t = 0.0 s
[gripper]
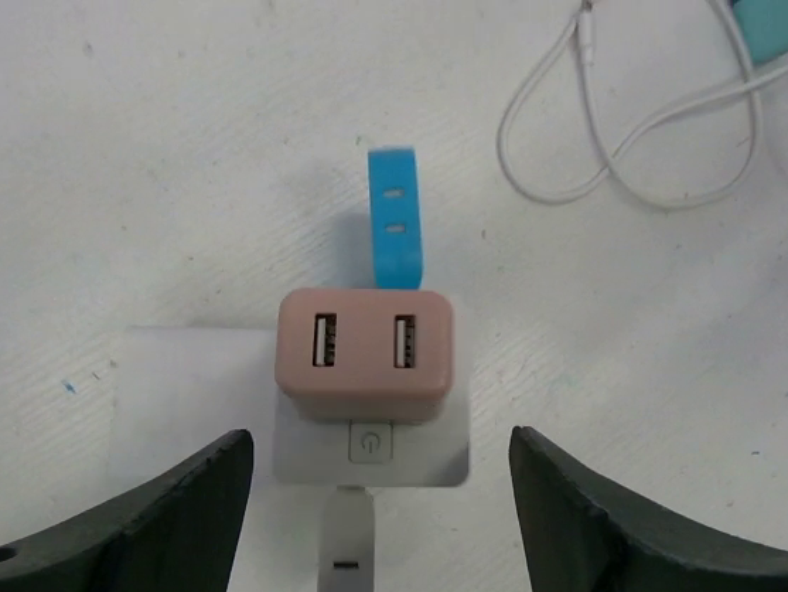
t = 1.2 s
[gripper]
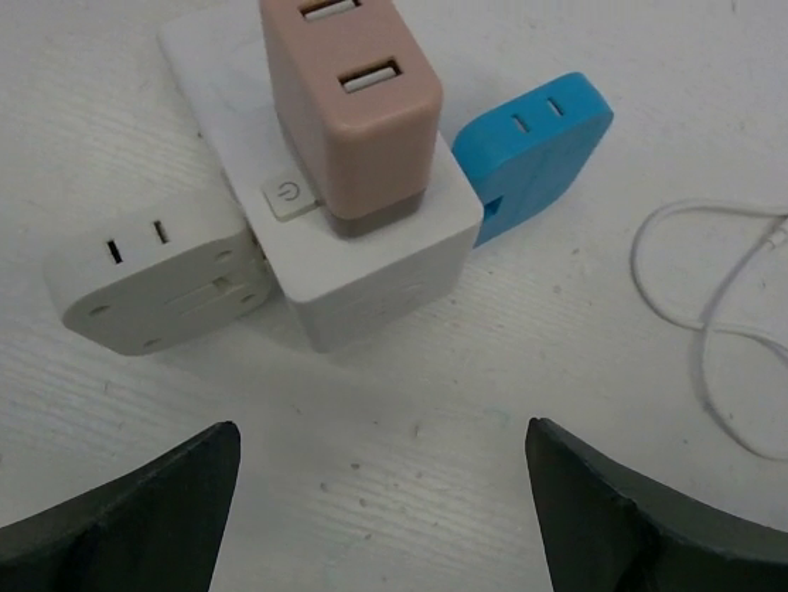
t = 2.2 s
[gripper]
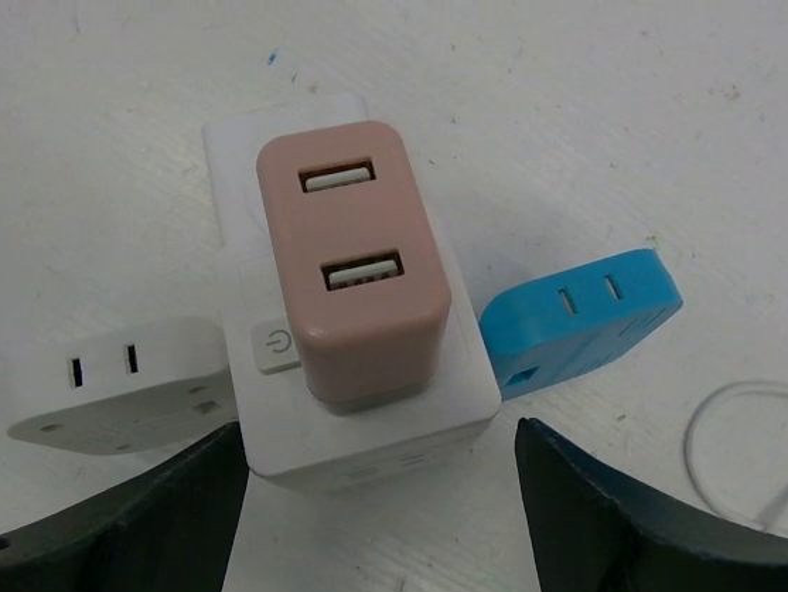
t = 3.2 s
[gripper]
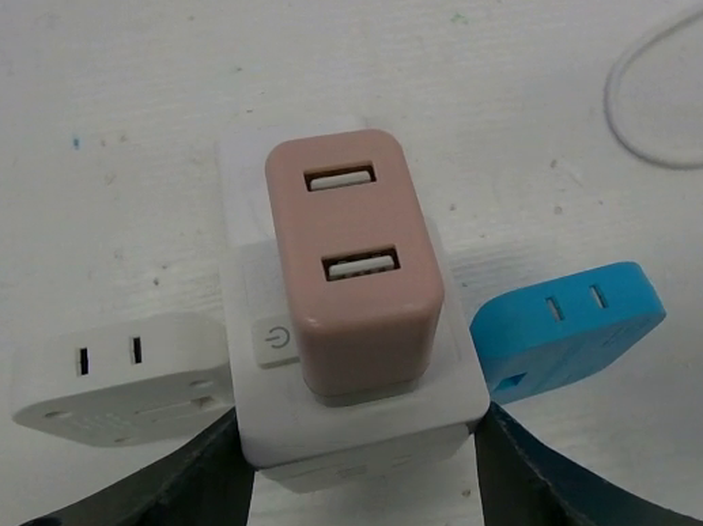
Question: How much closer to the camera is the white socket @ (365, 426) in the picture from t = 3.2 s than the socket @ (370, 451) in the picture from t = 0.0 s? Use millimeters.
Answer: 41 millimeters

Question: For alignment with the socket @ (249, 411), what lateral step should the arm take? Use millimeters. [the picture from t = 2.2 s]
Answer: 28 millimeters left

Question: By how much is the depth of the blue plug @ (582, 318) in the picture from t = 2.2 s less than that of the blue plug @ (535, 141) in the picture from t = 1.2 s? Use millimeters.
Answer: 24 millimeters

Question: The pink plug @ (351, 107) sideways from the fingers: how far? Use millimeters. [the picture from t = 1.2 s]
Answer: 3 millimeters left

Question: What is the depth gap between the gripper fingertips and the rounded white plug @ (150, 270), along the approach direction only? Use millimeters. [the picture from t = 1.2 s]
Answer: 29 millimeters

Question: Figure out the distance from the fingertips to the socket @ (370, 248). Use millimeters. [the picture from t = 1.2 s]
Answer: 50 millimeters

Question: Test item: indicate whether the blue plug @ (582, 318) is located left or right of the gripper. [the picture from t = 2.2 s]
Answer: right

